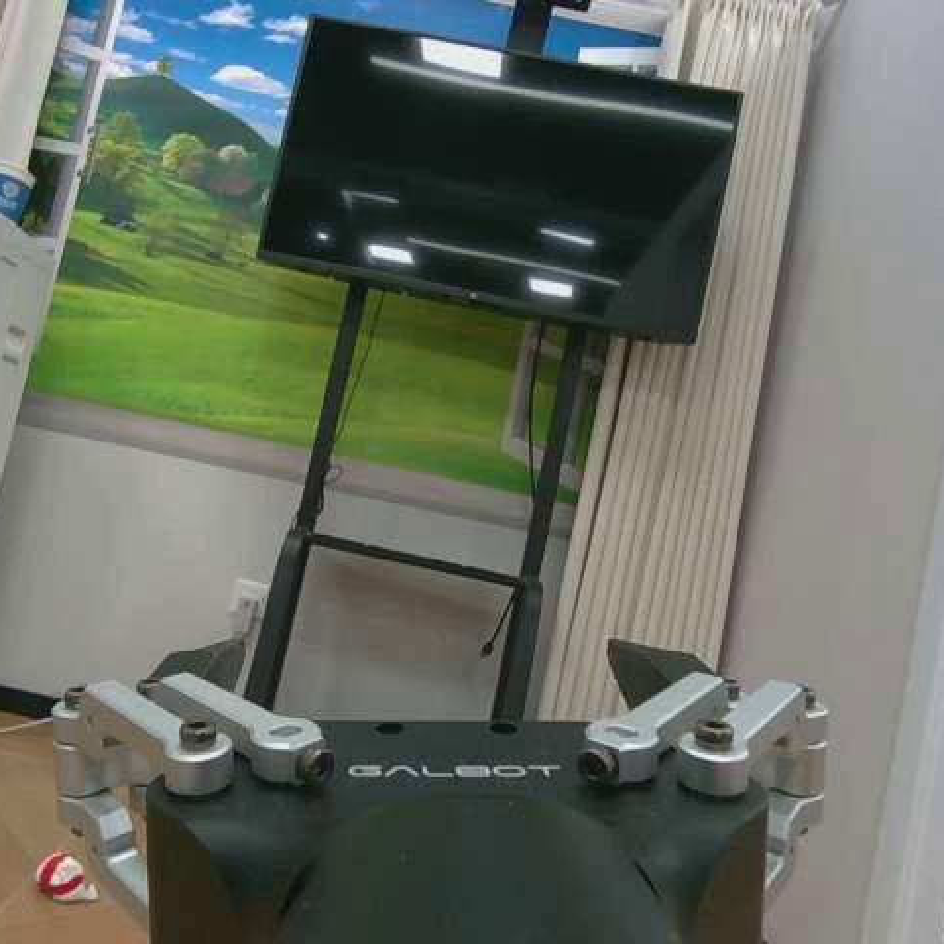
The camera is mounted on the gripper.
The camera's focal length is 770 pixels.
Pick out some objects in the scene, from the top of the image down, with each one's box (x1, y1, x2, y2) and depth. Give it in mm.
- beige curtain: [539, 0, 820, 718]; 1681 mm
- black flat-screen television: [258, 18, 739, 342]; 1624 mm
- black metal TV stand: [246, 281, 588, 720]; 1545 mm
- white wall socket: [228, 578, 269, 637]; 1784 mm
- red and white ball: [35, 852, 98, 903]; 1130 mm

